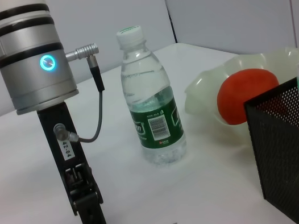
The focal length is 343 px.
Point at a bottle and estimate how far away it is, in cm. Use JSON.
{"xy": [152, 104], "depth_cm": 40.8}
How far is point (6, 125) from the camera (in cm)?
76.4
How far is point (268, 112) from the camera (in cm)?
31.7
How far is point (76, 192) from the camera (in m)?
0.300
